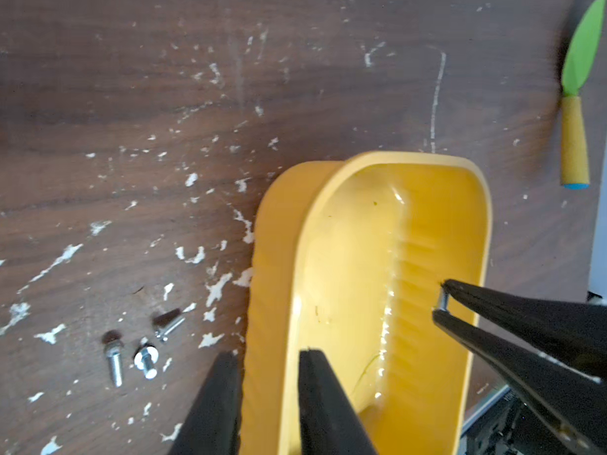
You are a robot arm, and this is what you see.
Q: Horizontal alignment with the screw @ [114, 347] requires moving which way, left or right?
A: Easy: left.
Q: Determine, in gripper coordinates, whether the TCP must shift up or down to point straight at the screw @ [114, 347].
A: Move the gripper down.
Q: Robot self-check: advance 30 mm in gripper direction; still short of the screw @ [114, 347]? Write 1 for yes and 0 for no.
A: 1
